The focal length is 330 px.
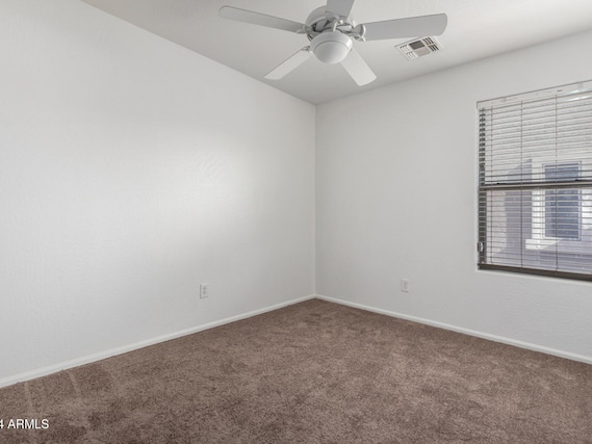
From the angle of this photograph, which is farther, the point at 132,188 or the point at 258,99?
the point at 258,99

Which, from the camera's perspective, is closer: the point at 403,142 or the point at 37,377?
the point at 37,377

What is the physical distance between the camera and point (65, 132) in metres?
2.20

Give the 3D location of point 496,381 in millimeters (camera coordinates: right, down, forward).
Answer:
(1292, 1024, 2051)

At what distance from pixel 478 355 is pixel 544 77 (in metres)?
2.22

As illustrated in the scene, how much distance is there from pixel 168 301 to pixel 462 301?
2.59 meters

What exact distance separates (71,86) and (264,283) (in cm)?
236

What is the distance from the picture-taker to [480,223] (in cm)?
289

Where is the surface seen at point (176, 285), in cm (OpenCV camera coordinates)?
(-101, 54, 280)

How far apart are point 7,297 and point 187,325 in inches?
49.4

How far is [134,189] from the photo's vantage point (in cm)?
254

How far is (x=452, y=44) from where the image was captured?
255 cm

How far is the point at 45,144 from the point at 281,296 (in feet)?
8.35

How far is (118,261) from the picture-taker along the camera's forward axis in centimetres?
246

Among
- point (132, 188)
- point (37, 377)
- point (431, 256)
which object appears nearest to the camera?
point (37, 377)

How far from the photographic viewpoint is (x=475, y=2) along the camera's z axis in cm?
205

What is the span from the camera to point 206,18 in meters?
2.35

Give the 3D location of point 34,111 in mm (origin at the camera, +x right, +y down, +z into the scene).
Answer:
(-1621, -686, 2089)

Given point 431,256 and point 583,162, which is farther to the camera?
point 431,256

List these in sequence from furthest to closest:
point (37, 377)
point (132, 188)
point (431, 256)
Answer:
point (431, 256), point (132, 188), point (37, 377)

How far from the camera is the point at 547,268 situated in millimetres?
2545

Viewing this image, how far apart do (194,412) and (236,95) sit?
8.88 feet

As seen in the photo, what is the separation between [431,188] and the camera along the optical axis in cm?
311
